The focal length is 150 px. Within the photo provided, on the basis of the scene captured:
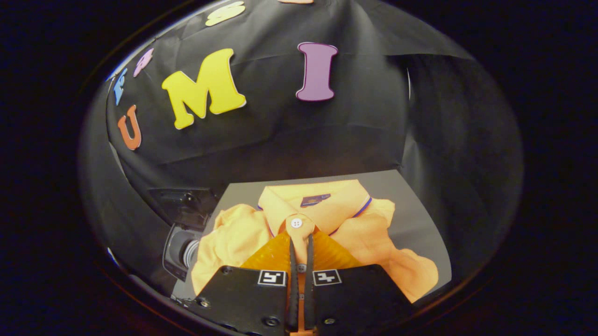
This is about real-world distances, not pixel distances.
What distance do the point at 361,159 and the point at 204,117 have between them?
2.250 ft

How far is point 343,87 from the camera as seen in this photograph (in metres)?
0.459

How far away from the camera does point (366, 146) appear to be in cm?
56.8

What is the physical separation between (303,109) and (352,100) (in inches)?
7.35

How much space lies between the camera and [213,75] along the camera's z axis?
366 millimetres

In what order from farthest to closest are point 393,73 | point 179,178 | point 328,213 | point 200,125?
1. point 179,178
2. point 200,125
3. point 393,73
4. point 328,213

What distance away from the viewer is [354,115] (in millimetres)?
517

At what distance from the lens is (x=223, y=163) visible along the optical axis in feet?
2.061

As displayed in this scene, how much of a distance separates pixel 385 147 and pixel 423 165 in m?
0.188

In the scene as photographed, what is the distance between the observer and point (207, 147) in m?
0.563

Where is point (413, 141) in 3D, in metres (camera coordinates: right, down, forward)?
(0.444, -0.130, 0.478)

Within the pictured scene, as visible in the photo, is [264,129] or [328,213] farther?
[264,129]

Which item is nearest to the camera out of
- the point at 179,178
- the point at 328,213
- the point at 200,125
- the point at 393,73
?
the point at 328,213

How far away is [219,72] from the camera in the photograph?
36.2 cm

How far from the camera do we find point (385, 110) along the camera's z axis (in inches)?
18.30

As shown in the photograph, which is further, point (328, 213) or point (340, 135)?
point (340, 135)

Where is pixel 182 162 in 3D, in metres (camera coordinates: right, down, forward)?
(-0.626, -0.044, 0.590)

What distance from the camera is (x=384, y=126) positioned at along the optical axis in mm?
501

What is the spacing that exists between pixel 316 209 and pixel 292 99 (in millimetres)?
481

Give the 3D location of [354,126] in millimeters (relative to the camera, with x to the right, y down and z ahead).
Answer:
(199, -192, 541)

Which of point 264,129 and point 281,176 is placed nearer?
point 264,129

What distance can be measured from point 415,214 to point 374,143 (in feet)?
1.480

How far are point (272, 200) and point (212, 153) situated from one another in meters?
0.569
